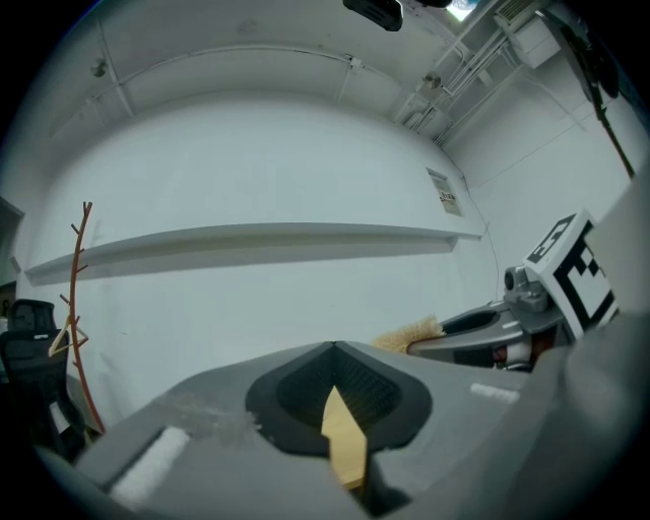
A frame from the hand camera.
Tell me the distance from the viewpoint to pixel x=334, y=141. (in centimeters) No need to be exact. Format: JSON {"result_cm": 96}
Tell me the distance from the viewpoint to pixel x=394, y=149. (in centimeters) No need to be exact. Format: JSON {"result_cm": 119}
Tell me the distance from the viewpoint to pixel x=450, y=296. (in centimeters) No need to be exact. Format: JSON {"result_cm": 115}
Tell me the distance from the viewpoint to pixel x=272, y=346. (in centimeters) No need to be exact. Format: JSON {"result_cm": 68}
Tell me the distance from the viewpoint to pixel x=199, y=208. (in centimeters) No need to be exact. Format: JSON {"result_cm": 58}
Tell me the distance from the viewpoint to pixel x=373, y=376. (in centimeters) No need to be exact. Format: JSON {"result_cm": 7}
